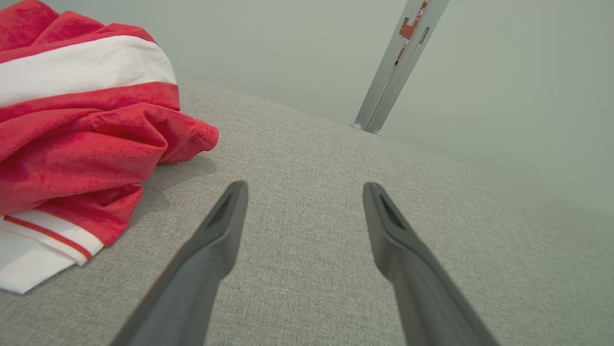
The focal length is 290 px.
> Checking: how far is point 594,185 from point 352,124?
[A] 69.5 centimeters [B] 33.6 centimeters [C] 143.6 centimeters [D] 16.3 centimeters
[A] 69.5 centimeters
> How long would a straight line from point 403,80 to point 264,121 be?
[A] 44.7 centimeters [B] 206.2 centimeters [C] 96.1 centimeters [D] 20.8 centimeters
[A] 44.7 centimeters
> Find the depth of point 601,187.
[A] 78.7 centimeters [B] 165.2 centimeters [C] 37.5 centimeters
[A] 78.7 centimeters
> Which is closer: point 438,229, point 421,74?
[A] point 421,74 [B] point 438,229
[B] point 438,229
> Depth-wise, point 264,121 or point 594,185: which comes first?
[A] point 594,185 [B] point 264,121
[B] point 264,121
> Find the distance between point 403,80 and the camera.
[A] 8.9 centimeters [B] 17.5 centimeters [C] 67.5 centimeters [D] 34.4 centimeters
[C] 67.5 centimeters
